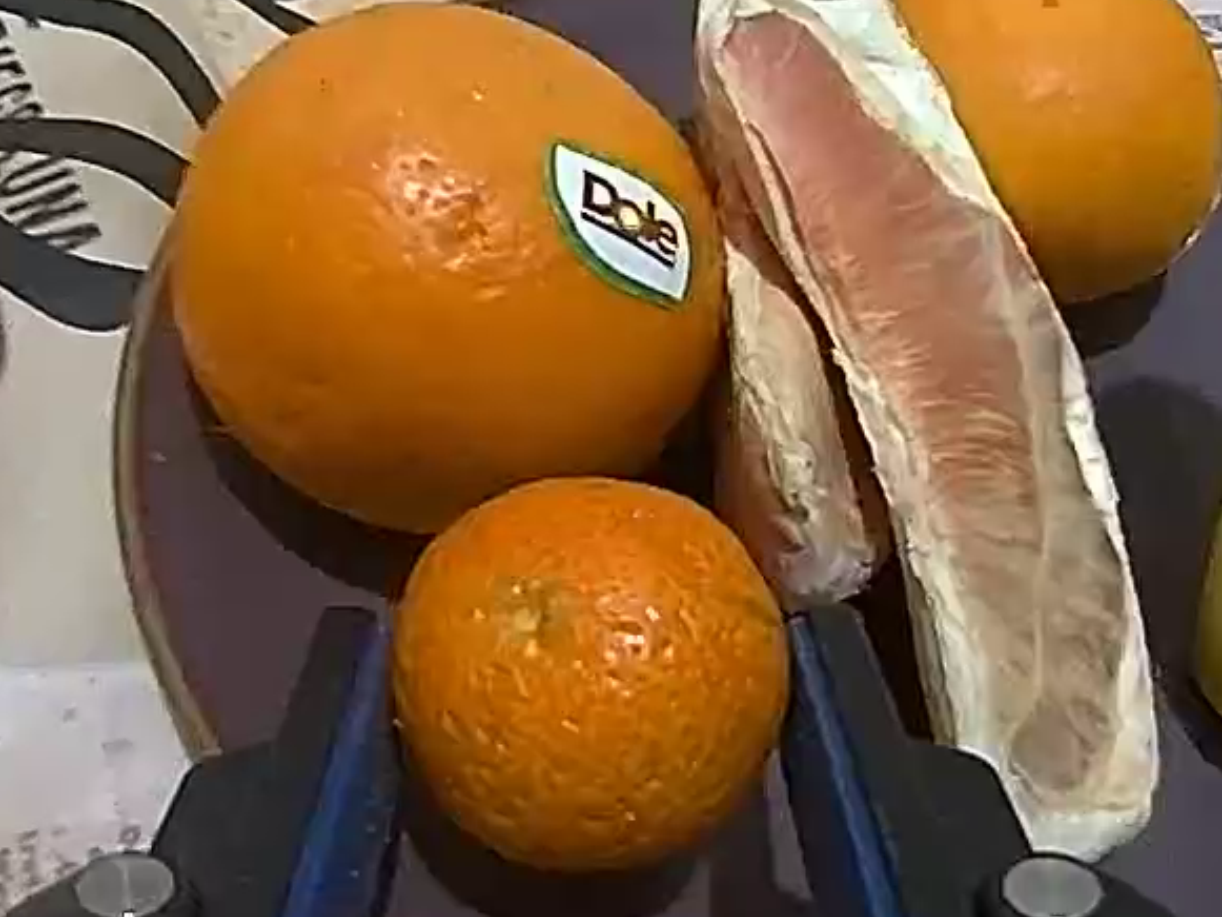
What would you say the width of the small orange at pixel x=589, y=636 is? Reply in plain English. -> The true width of the small orange at pixel x=589, y=636 is 0.035 meters.
What's farther from the viewpoint: the small orange at pixel x=589, y=636 or the peeled citrus segment at pixel x=892, y=238? Reply in plain English. -> As for the small orange at pixel x=589, y=636 and the peeled citrus segment at pixel x=892, y=238, the farther away is the peeled citrus segment.
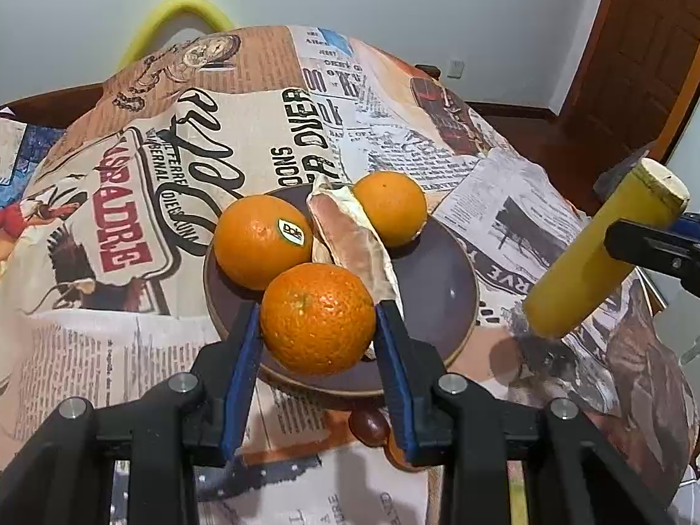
What's farther from the viewpoint: the newspaper-print cloth at pixel x=81, y=292 or the dark brown plate? Reply in plain English. -> As for the newspaper-print cloth at pixel x=81, y=292 and the dark brown plate, the farther away is the dark brown plate.
